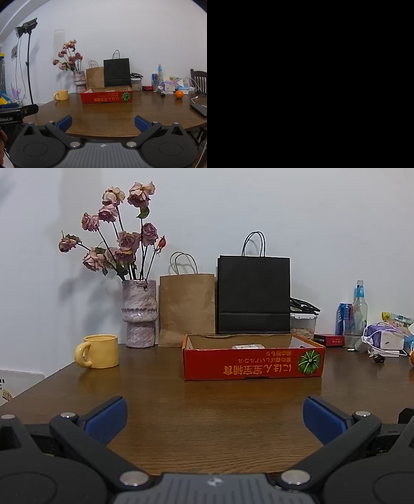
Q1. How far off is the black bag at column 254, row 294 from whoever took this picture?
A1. Maybe 94.3 cm.

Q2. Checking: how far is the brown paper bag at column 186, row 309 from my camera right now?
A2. About 99.5 cm.

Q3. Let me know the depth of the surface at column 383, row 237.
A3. Approximately 100.8 cm.

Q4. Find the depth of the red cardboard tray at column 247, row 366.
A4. About 60.1 cm from the camera.

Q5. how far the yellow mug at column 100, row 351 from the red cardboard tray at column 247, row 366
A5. Around 37.6 cm, point to point.

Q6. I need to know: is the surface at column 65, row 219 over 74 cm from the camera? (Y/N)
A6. Y

